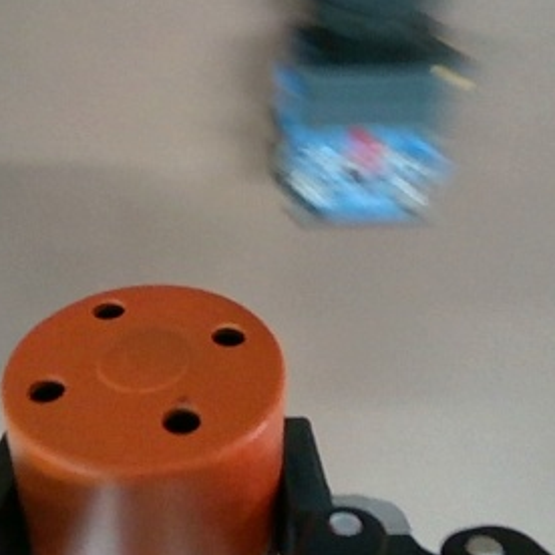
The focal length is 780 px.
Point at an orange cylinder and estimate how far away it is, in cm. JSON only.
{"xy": [143, 397], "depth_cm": 11.4}
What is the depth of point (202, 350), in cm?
12.3
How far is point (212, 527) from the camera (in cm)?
11.1
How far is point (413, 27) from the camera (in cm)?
16.8
